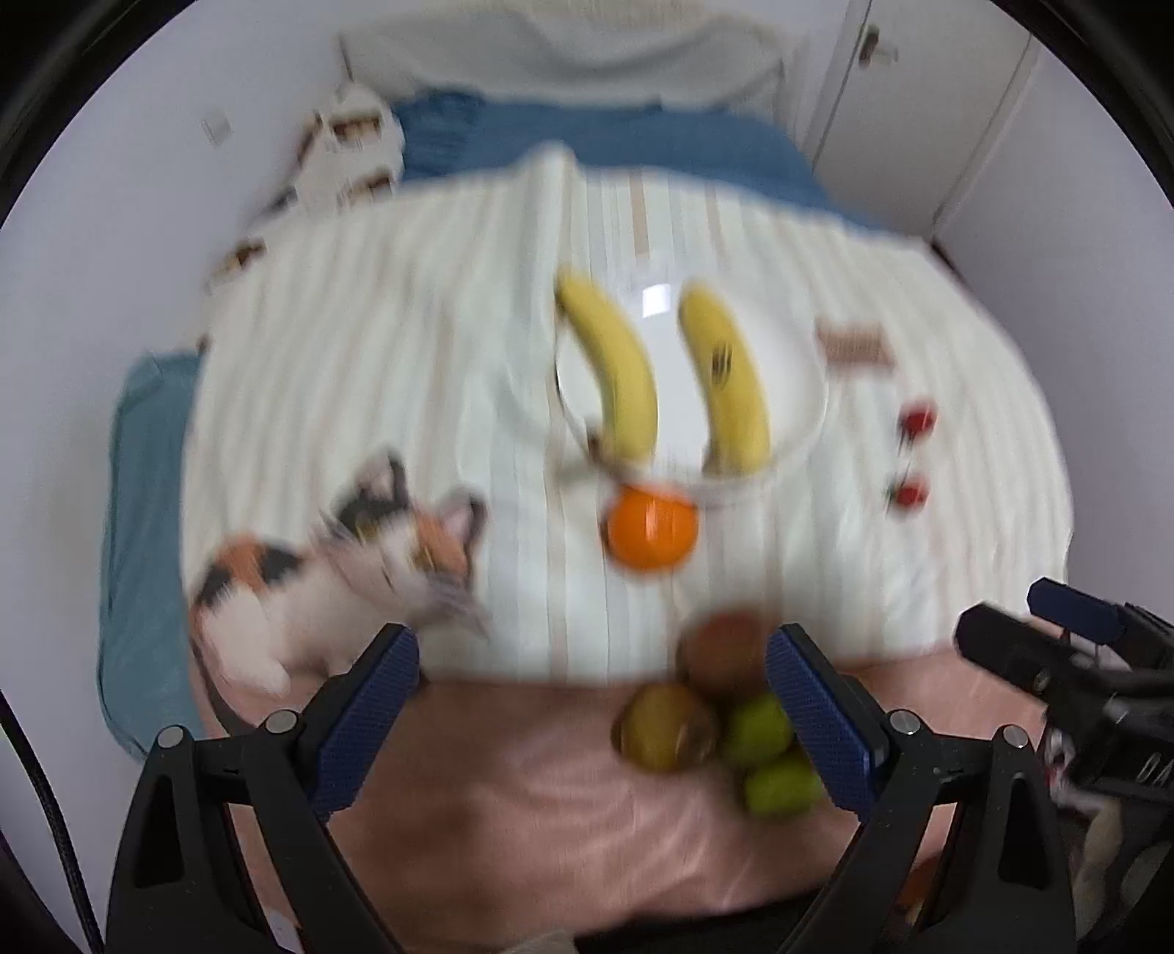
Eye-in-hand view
Q: Given the brown fruit at column 666, row 730, is the striped cloth at column 401, row 323 left or right of it in the image?
A: left
Q: Quick one: the orange at column 650, row 531 narrower than 3 centimeters? Reply YES or NO.
A: NO
Q: Keeping the striped cloth at column 401, row 323 where it is, which way must the white plate at column 780, row 343 be moved to reach it, right or left?
A: left
Q: Which way across the photo must the orange at column 650, row 531 be dragged so that it reaches the striped cloth at column 401, row 323? Answer right or left.
A: left
